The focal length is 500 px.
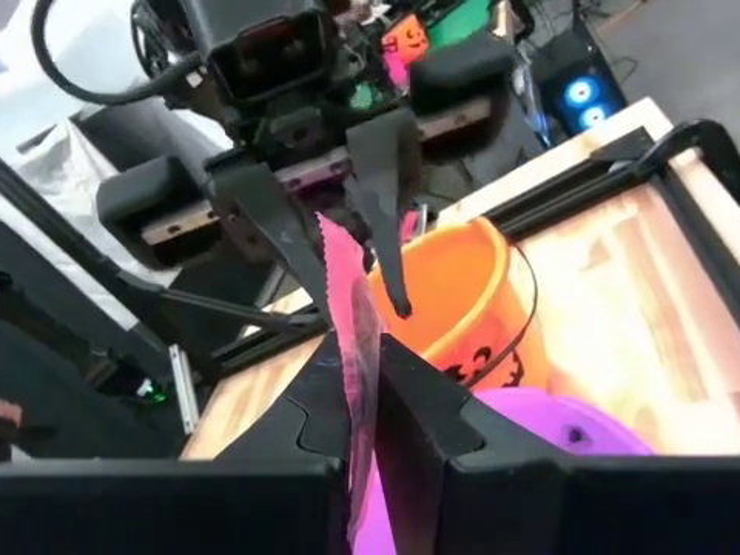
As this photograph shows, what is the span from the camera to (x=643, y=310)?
435mm

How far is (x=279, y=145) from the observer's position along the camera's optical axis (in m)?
0.22

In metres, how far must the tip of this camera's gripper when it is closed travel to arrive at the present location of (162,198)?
0.14

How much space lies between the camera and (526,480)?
1.85 inches

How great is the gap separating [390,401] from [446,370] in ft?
0.89

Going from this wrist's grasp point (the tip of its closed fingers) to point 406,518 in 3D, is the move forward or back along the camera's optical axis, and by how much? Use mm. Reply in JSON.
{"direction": "back", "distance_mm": 31}

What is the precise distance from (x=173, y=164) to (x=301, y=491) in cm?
20.6

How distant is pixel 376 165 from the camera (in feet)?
0.67

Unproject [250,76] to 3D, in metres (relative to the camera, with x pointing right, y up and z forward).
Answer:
(-0.049, 0.083, 0.202)

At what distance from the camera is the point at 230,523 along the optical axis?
0.03 meters

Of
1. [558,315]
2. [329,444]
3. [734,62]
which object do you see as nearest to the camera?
[329,444]

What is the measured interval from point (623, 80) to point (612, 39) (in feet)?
2.62

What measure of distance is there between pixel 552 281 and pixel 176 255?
1.349 feet

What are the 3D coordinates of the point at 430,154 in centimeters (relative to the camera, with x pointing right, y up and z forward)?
(2.8, 5.8, 24.3)

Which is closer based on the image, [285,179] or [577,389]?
[285,179]

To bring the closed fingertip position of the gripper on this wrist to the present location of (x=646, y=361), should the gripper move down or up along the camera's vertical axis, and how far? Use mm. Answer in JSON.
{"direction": "down", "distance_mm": 45}

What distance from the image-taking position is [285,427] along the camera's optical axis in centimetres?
6.4

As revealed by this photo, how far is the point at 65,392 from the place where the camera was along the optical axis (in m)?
1.11

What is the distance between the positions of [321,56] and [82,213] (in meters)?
3.12

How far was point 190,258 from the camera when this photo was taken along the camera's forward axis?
0.798 ft

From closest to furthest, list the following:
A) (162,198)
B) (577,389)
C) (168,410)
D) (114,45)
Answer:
(162,198)
(577,389)
(168,410)
(114,45)

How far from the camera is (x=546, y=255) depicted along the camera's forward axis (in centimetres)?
57.6

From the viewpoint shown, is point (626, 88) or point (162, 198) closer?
point (162, 198)

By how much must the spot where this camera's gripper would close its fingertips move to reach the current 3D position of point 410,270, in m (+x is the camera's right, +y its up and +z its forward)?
(0.036, 0.024, 0.352)

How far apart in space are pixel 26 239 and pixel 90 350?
3.873 feet

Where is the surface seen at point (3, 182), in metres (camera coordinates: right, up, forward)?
(-0.542, 0.141, 0.689)

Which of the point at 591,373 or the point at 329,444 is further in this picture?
the point at 591,373
